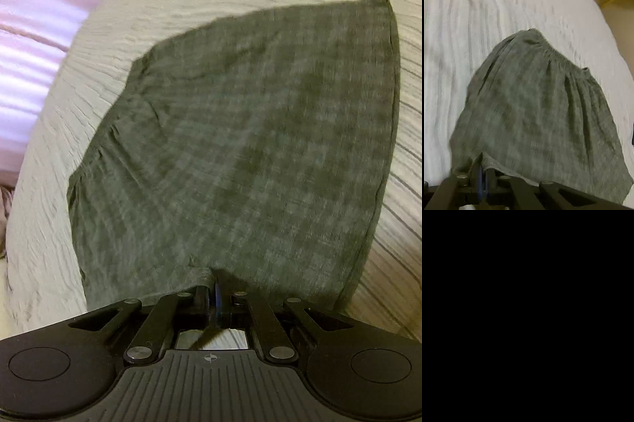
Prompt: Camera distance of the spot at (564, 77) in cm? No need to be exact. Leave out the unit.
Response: 36

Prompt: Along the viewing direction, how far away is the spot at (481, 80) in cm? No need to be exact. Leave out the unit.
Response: 22

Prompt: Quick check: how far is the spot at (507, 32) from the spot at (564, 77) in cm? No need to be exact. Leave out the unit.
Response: 14

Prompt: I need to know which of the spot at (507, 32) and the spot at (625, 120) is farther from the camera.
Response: spot at (625, 120)

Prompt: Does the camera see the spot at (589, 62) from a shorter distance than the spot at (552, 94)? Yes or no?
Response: no

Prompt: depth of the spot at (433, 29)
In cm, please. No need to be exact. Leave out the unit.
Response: 19

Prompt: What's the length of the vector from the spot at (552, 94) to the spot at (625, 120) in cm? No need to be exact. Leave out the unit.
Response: 50

